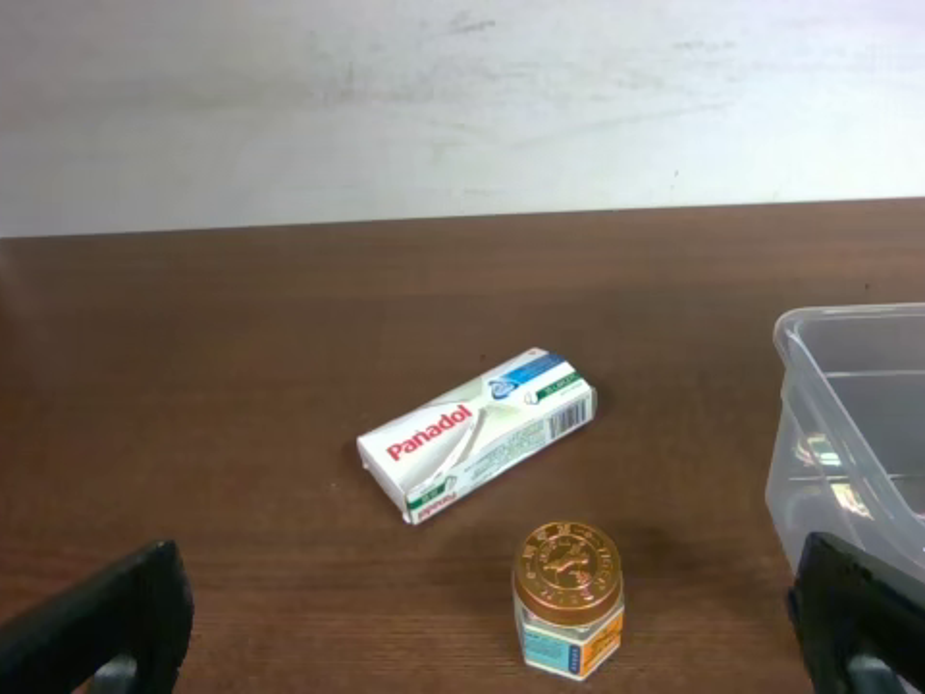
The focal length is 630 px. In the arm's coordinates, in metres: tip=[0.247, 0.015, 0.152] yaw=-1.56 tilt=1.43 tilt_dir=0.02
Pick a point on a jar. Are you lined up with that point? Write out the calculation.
Jar: at (565, 565)
Spot straight below the gripper: below the image
Error right in the image ≈ 0.020 m
Error up in the image ≈ 0.082 m
Image right, in the arm's axes = (cos(yaw), sin(yaw)) = (cos(-1.56), sin(-1.56)) = (0.011, -1.000)
Image up, in the arm's axes = (-sin(yaw), cos(yaw)) = (1.000, 0.011)
Move = error right · image right + error up · image up = 0.020 · (0.011, -1.000) + 0.082 · (1.000, 0.011) = (0.082, -0.019) m
Goal = tip + move = (0.247, 0.015) + (0.082, -0.019) = (0.329, -0.004) m
Distance to move = √(0.082² + (-0.019)²) = 0.084 m
Lined up (within 0.02 m)? 0.084 ≥ 0.02, so no
